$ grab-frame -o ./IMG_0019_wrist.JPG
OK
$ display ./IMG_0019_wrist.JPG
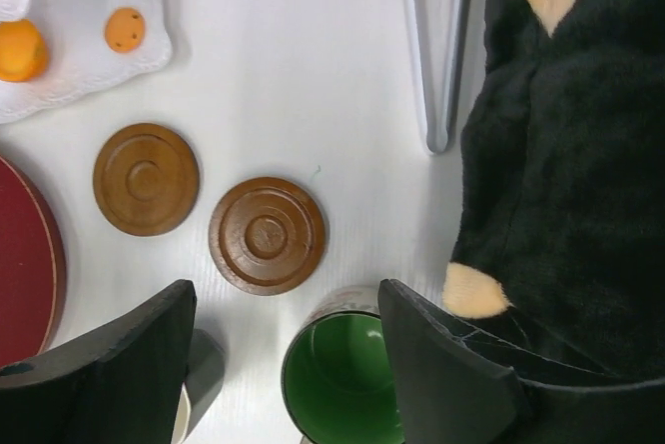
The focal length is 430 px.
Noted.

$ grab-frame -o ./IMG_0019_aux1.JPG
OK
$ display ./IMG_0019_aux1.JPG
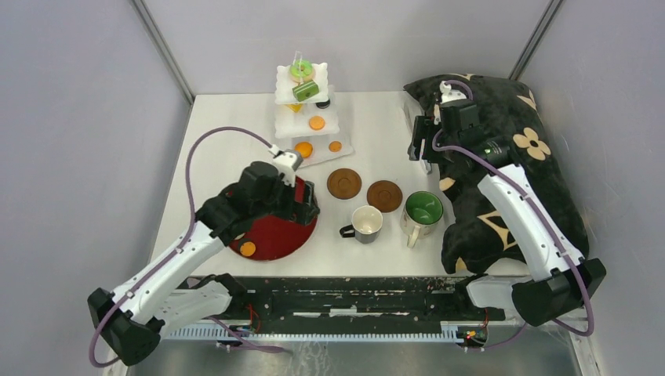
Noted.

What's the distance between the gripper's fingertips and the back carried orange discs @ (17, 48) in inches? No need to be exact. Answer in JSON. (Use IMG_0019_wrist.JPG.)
{"answer_in": 17}
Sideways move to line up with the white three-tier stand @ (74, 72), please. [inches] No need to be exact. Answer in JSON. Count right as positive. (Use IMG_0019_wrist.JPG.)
{"right_in": -9}
